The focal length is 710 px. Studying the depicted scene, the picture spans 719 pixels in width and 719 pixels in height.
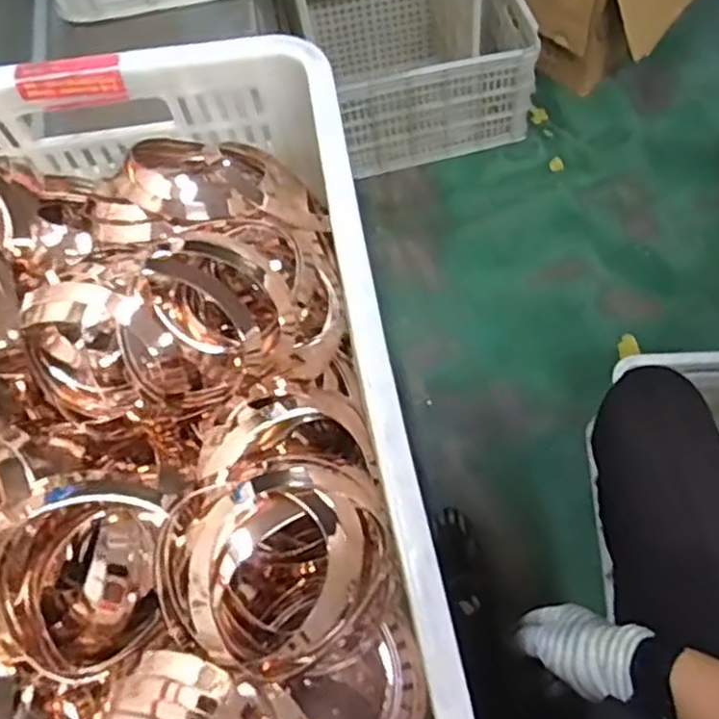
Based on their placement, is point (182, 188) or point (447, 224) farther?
point (447, 224)

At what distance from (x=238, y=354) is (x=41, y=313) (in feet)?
0.434

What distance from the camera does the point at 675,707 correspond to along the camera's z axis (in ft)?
1.580

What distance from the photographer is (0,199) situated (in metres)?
0.549

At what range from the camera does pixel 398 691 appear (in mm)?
432

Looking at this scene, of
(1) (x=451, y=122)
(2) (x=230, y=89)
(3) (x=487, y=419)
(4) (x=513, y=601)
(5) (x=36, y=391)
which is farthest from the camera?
(1) (x=451, y=122)

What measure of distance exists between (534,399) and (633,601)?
2.798 feet

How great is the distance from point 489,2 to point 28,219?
1413mm

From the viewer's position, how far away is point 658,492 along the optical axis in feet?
1.857

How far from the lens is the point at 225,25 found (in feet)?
3.291

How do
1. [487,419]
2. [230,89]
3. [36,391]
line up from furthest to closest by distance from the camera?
[487,419] > [230,89] > [36,391]

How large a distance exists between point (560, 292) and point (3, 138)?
1227 millimetres

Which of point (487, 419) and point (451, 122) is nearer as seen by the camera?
point (487, 419)

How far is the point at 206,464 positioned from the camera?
0.495 metres

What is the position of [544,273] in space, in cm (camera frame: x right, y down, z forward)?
(43.4, -20.1, 159.9)

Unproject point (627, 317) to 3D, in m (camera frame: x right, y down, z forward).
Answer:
(0.599, -0.096, 1.508)

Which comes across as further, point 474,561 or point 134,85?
point 474,561

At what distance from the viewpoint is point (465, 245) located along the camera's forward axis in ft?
5.513

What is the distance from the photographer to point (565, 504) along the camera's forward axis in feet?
4.339

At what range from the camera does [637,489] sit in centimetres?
57.8

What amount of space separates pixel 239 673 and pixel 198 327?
0.213 metres

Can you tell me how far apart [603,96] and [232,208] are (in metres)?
1.514

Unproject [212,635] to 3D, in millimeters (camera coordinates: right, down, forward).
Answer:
(-74, 146, 405)
